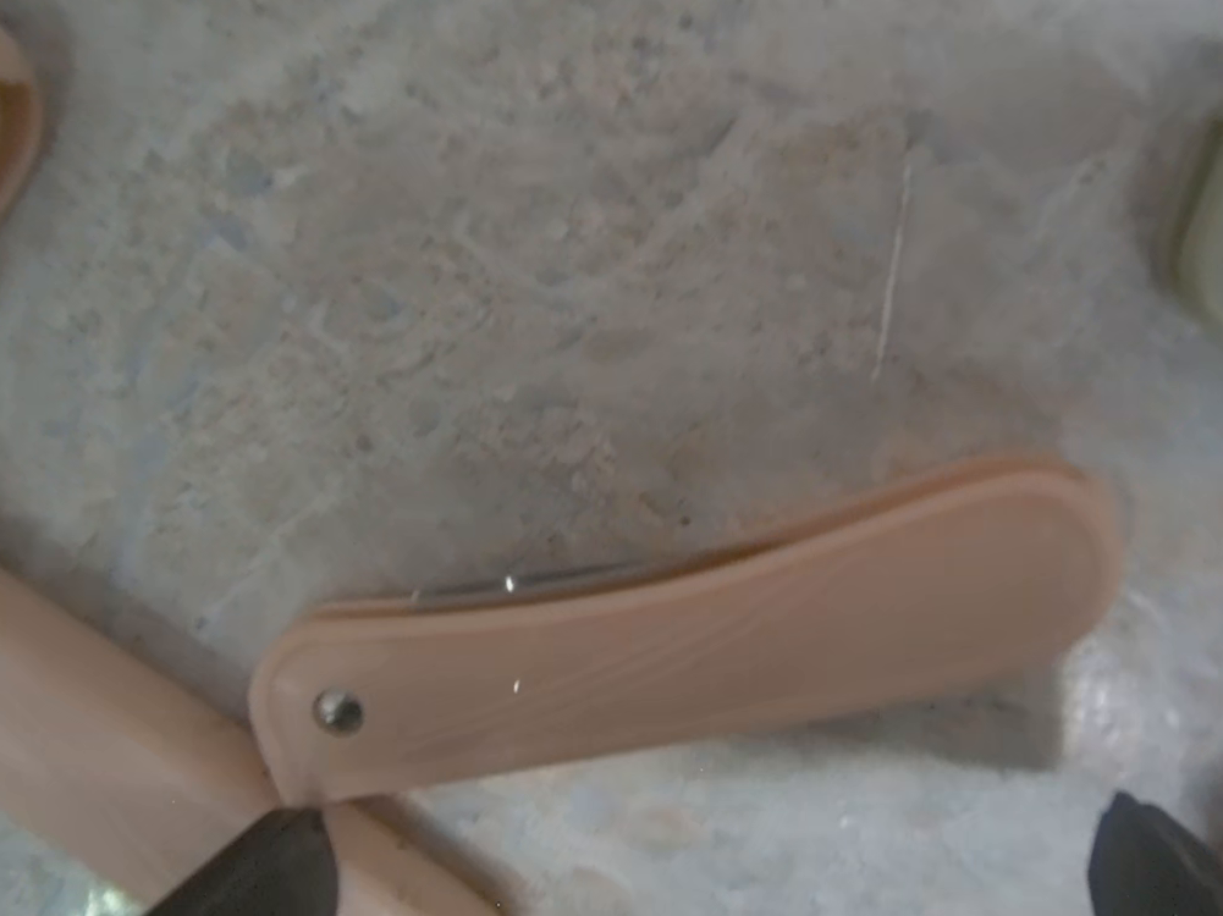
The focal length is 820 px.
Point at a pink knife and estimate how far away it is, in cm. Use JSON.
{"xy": [678, 652], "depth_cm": 9.3}
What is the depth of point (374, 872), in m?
0.101
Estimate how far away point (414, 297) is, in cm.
8.8
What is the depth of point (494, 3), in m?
0.080
